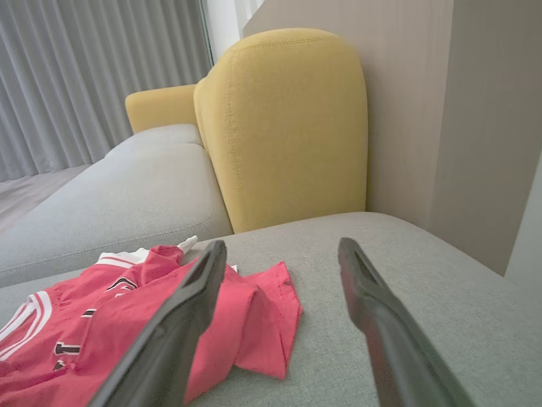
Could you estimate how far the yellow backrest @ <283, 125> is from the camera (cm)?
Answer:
About 51.8cm
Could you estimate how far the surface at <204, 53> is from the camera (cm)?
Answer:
About 340.2cm
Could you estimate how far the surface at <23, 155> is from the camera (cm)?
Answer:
About 320.8cm
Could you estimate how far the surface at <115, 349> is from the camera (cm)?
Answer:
About 21.2cm
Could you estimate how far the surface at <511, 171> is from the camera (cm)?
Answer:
About 50.1cm
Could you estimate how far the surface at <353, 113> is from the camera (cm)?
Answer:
About 54.6cm
